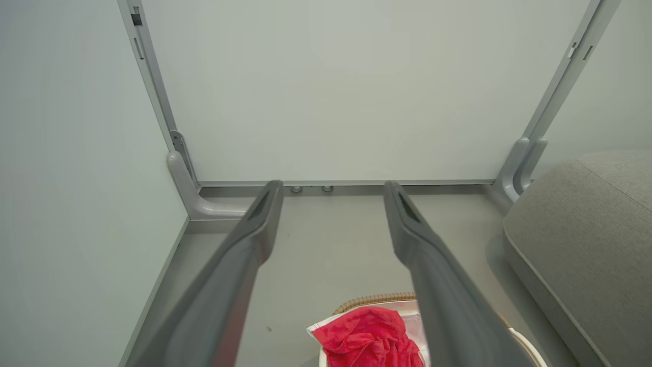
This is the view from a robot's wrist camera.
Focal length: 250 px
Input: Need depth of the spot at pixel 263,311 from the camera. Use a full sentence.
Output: Seen from the camera, the spot at pixel 263,311 lies at a depth of 514 mm.
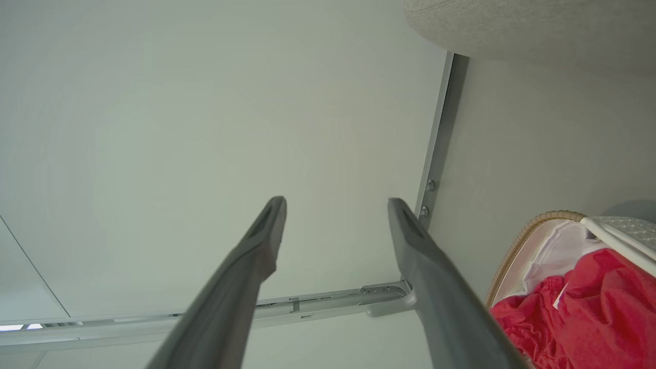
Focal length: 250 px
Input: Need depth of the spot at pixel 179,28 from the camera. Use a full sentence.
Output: Seen from the camera, the spot at pixel 179,28 lies at a depth of 510 mm.
